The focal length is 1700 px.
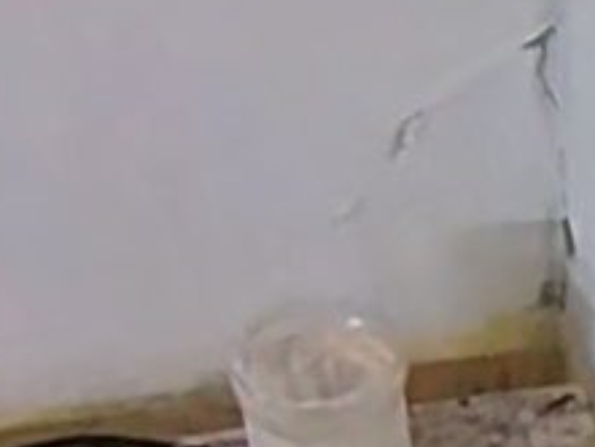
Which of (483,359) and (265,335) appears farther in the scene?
(483,359)

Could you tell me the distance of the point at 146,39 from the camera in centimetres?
143.3

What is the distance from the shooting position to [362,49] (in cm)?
144.2

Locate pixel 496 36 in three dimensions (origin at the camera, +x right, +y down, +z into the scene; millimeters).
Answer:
(170, -159, 1448)

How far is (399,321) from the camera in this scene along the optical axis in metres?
1.67

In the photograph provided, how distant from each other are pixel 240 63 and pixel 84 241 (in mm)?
311

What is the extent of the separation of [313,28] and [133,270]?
0.38m

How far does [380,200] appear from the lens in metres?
1.59

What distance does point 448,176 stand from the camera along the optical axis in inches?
61.71

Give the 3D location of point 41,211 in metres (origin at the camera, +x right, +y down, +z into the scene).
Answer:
(-0.242, -0.011, 1.654)

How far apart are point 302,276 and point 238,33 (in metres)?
0.32

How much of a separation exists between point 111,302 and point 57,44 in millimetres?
359

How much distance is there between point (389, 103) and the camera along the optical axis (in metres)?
1.50

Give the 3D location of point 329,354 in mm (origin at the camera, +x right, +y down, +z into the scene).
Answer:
(28, 113, 1478)

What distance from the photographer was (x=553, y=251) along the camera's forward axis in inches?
63.47

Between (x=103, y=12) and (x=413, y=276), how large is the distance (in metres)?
0.43

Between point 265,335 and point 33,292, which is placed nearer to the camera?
point 265,335

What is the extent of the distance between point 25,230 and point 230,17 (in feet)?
1.28

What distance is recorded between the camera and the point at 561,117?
1.53 meters

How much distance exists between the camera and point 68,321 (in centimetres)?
177.5
